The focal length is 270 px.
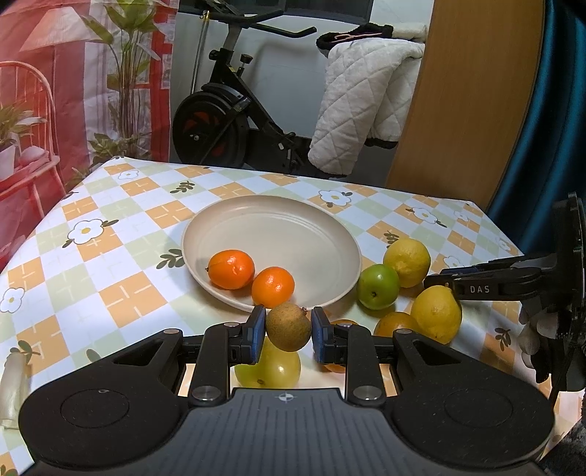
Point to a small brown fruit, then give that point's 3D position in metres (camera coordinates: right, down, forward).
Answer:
(288,327), at (0.001, 0.041, 0.138)

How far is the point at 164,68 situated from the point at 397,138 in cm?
89.0

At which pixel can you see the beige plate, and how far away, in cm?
[319,223], 35.8 cm

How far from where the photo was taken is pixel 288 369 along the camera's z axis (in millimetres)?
171

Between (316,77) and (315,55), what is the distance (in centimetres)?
11.5

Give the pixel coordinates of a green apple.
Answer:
[378, 286]

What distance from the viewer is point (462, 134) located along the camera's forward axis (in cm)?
55.5

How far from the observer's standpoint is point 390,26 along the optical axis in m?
0.650

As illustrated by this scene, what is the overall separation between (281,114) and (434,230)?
1.150 m

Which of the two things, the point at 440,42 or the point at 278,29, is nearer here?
the point at 440,42

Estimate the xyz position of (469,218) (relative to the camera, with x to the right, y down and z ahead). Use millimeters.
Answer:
(411, -68, 515)

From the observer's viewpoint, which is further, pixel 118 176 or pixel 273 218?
pixel 118 176

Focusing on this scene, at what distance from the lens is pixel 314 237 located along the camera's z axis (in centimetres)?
34.7

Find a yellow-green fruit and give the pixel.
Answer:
(273,370)

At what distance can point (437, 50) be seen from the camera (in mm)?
465

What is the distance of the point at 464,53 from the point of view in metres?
0.435

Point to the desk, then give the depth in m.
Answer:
[121, 289], 0.238 m

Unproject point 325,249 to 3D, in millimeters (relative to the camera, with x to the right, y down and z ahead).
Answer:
(48, 1, 332)

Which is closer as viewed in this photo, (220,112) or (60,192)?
(60,192)

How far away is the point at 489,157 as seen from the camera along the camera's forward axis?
1.795ft

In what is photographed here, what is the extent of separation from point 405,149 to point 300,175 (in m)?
0.552

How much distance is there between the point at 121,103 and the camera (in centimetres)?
71.4
